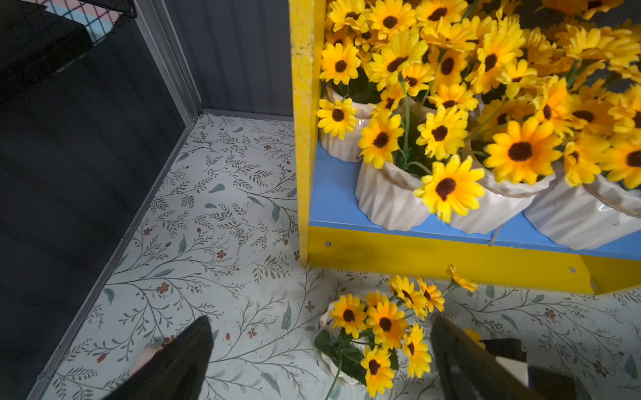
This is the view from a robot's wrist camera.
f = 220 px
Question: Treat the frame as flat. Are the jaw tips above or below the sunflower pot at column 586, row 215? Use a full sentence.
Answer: In the frame, the jaw tips are below the sunflower pot at column 586, row 215.

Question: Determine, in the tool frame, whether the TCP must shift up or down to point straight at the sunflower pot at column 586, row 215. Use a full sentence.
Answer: In the gripper's frame, the vertical direction toward the sunflower pot at column 586, row 215 is down.

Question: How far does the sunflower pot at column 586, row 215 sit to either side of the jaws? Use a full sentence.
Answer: Centering the tool tip on the sunflower pot at column 586, row 215 calls for a sideways translation of 27 cm right.

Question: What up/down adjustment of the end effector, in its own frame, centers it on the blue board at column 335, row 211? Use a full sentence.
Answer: In the gripper's frame, the vertical correction needed to align with the blue board at column 335, row 211 is 4 cm down.

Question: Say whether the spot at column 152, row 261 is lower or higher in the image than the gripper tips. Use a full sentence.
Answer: In the image, the spot at column 152, row 261 appears higher than the gripper tips.

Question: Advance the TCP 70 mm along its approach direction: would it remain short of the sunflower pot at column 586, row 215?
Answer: Yes

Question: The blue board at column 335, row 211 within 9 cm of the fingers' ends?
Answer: No

